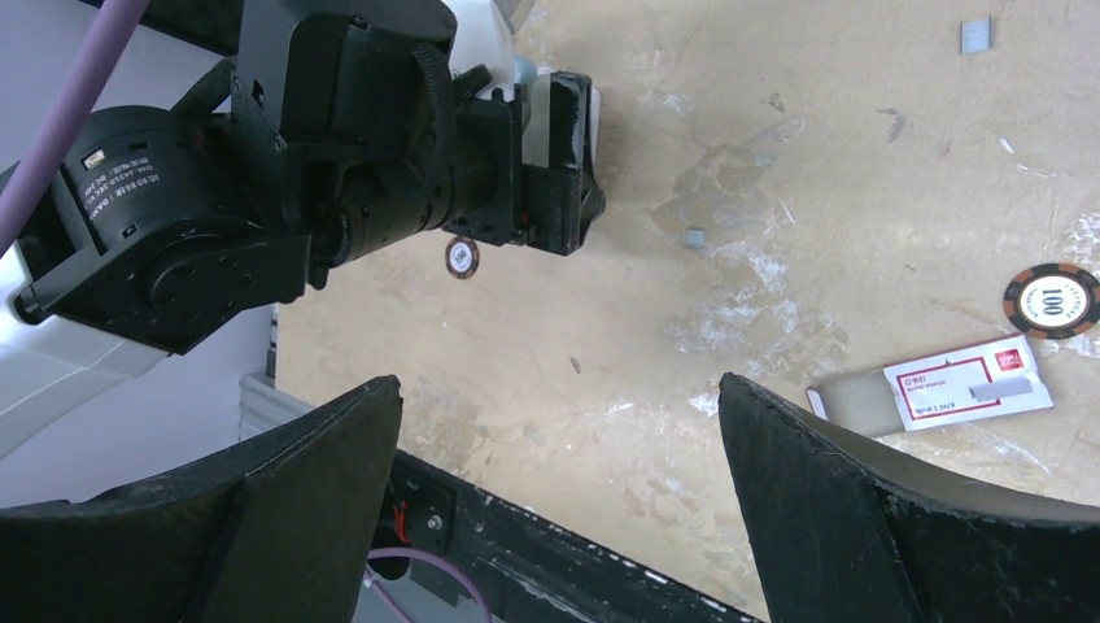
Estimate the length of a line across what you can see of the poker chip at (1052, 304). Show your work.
Real size: about 3.9 cm
Opposite edges: (1052, 264), (1052, 339)
Size in the image = 339 - 264 = 75 px
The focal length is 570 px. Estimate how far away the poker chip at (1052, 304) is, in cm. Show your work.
Depth = focal length * real size / size in the image = 570 * 3.9 / 75 = 29.6 cm
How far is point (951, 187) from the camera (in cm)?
31.0
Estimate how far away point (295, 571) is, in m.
0.091
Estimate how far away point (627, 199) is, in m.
0.421
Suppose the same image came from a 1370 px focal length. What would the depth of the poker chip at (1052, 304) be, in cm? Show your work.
Depth = focal length * real size / size in the image = 1370 * 3.9 / 75 = 71.2 cm
